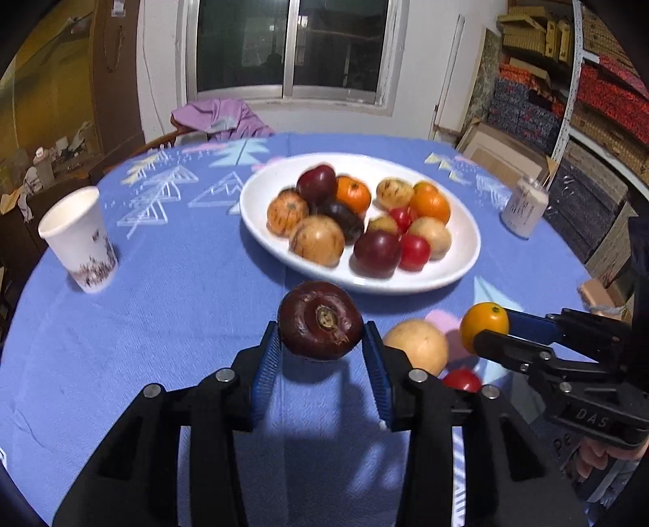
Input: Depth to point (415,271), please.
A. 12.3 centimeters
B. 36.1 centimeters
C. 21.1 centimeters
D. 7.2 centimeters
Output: C
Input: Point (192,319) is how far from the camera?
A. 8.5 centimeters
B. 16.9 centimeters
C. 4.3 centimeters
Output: B
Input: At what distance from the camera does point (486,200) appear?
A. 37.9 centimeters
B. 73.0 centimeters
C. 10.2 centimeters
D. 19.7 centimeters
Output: A
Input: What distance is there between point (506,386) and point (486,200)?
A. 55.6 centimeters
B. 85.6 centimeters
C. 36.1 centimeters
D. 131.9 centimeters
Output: C
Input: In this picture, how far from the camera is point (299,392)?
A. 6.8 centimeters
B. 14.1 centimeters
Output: B
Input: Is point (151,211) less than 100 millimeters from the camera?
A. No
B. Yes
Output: A
